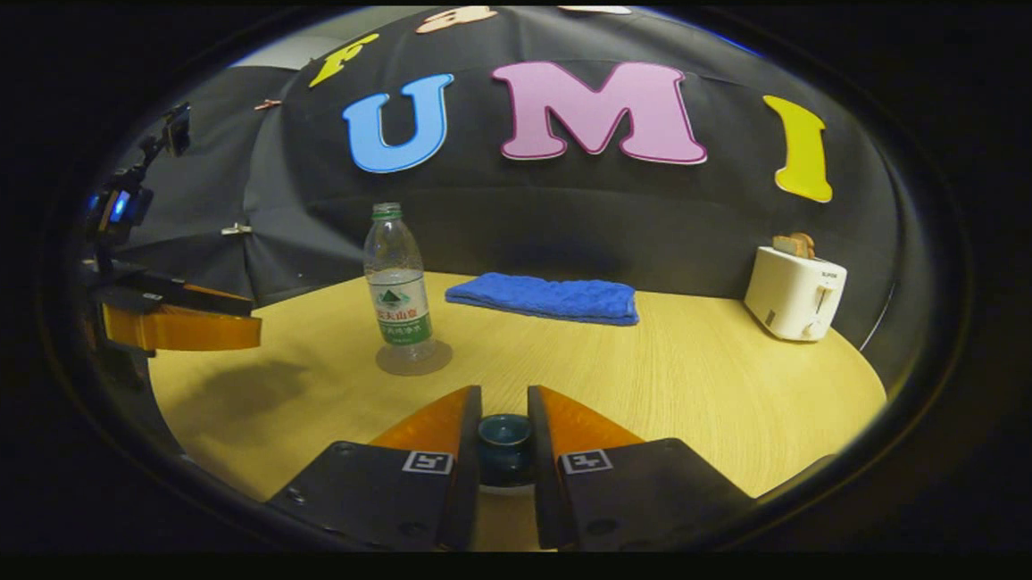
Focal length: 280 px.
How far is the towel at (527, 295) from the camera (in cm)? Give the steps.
True size ≈ 34.6 cm
Edge pixels: (450, 288), (633, 305)
Apparent size = √((633 − 450)² + (305 − 288)²) = 184 px
Depth = focal length × true size / apparent size = 280 × 34.6 / 184 = 52.7 cm
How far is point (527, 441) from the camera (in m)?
0.097
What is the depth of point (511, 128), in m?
0.478
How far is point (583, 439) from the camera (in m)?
0.086
